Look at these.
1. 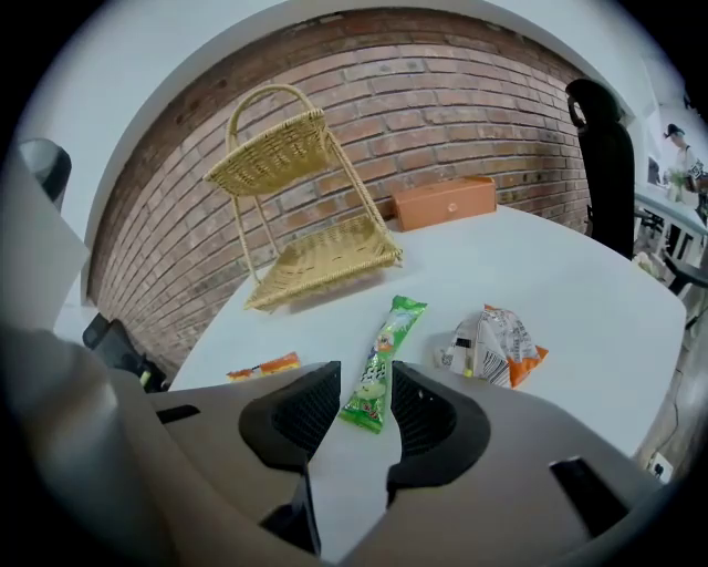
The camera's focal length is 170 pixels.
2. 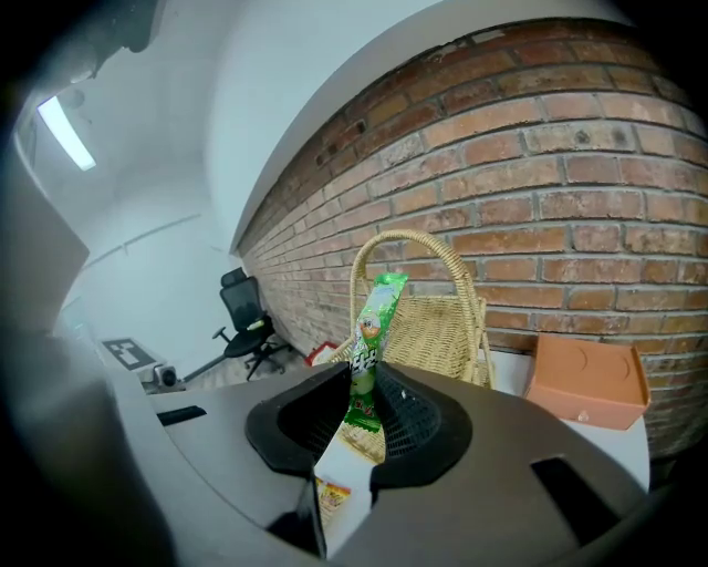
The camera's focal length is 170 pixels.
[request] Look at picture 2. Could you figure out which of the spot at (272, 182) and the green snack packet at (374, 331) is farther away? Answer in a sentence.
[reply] Of the spot at (272, 182) and the green snack packet at (374, 331), the one sitting further away is the spot at (272, 182).
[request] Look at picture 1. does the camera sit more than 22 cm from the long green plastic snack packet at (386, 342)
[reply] no
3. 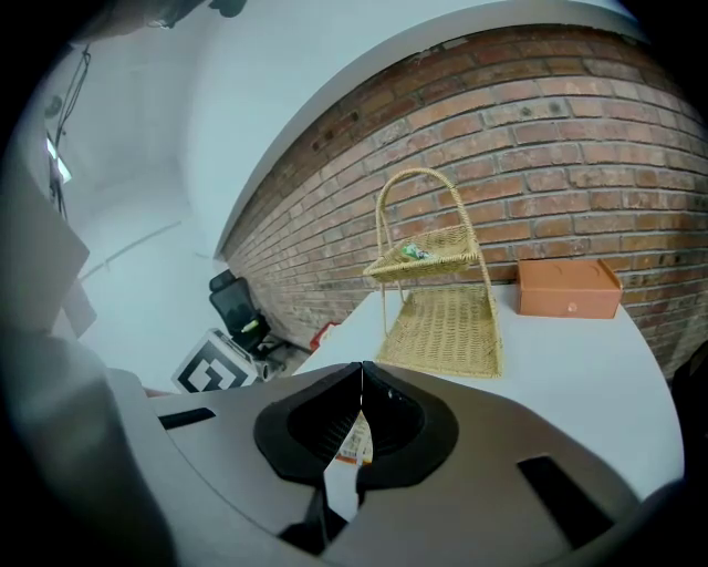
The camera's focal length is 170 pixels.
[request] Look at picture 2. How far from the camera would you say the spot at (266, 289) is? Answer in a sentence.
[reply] By my estimate, the spot at (266, 289) is 168.4 cm from the camera.
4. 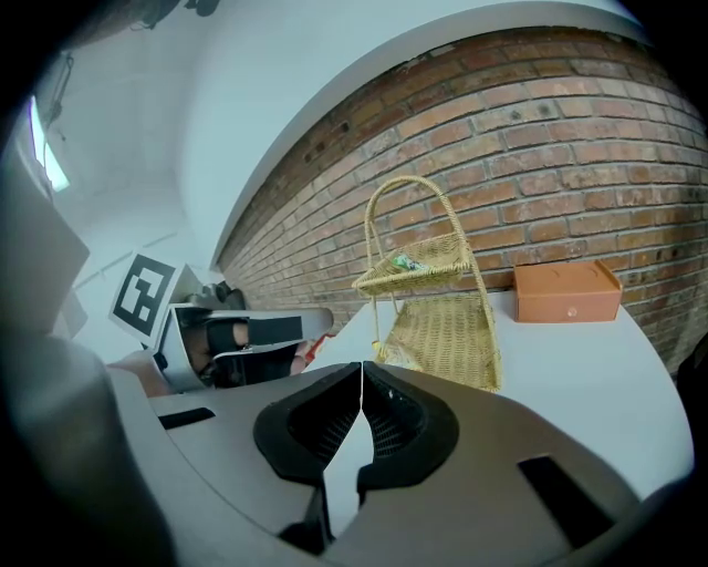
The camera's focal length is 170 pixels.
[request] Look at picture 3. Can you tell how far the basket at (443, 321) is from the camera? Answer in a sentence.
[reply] The basket at (443, 321) lies at roughly 36.9 cm from the camera.
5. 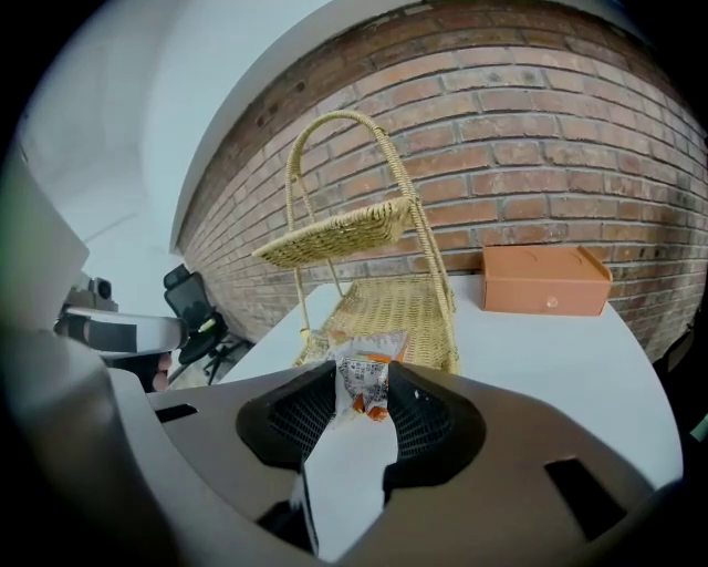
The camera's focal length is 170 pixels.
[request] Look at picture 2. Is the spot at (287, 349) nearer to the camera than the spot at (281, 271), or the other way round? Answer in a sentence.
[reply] Between the spot at (281, 271) and the spot at (287, 349), the lens is nearest to the spot at (281, 271).
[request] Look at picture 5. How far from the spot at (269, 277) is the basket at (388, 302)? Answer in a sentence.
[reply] Taking depth into account, the basket at (388, 302) and the spot at (269, 277) are 67.2 cm apart.
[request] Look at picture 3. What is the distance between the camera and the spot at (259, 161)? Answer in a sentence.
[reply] From the lens, the spot at (259, 161) is about 51.8 cm away.
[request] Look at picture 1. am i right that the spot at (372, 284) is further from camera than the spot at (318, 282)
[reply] yes
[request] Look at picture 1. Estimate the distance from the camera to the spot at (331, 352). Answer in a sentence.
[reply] From the lens, the spot at (331, 352) is about 16.4 cm away.
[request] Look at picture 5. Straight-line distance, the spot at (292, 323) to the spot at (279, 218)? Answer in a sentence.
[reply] The Euclidean distance from the spot at (292, 323) to the spot at (279, 218) measures 38.6 cm.
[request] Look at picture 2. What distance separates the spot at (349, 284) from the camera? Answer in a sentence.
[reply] The spot at (349, 284) is at a depth of 63.4 cm.
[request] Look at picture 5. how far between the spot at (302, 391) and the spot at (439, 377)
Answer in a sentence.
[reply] The spot at (439, 377) lies at a distance from the spot at (302, 391) of about 7.2 cm.
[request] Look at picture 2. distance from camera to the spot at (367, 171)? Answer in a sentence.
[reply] In camera coordinates, the spot at (367, 171) has a depth of 39.4 cm.
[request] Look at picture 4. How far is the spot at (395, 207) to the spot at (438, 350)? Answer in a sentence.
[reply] A straight line from the spot at (395, 207) to the spot at (438, 350) would be 40.4 cm long.
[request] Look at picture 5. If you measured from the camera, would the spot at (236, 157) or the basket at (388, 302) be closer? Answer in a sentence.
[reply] The nearer to the camera, of the spot at (236, 157) and the basket at (388, 302), is the basket at (388, 302).
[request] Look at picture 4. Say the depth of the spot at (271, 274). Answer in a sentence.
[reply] The spot at (271, 274) has a depth from the camera of 108.5 cm.
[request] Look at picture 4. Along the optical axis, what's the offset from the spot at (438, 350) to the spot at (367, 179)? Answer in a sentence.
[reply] The offset in depth of the spot at (367, 179) relative to the spot at (438, 350) is 16.7 cm.
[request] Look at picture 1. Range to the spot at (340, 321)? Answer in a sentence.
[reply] Measured from the camera, the spot at (340, 321) is 20.0 cm away.
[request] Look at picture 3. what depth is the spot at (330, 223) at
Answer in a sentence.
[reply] The spot at (330, 223) sits 67.2 cm from the camera.
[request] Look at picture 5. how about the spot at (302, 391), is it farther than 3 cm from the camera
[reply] yes
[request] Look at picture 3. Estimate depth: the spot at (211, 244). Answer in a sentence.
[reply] The camera sees the spot at (211, 244) at a depth of 152.0 cm.
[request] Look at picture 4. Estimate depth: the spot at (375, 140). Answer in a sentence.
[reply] From the lens, the spot at (375, 140) is about 40.5 cm away.
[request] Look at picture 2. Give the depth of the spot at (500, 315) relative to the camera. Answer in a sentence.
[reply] The photo places the spot at (500, 315) at a depth of 31.0 cm.
